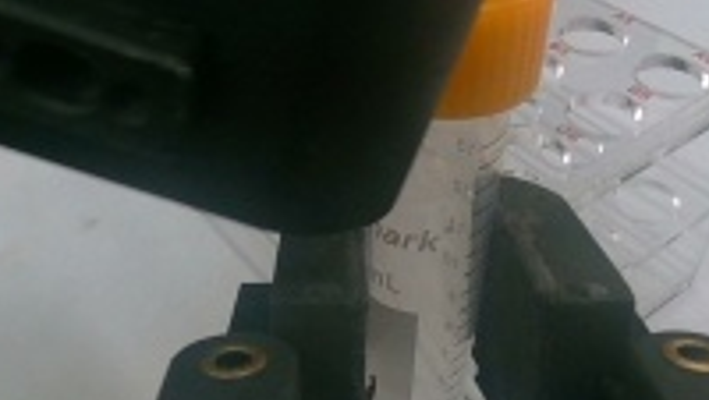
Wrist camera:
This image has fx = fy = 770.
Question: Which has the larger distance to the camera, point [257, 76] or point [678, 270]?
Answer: Point [678, 270]

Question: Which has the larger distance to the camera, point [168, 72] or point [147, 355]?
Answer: Point [147, 355]

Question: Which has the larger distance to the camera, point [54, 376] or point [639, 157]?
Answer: Point [54, 376]

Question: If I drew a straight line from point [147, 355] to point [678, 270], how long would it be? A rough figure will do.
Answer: 15 centimetres

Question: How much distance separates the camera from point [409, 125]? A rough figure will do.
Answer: 6 centimetres

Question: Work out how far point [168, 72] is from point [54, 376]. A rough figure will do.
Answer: 18 centimetres

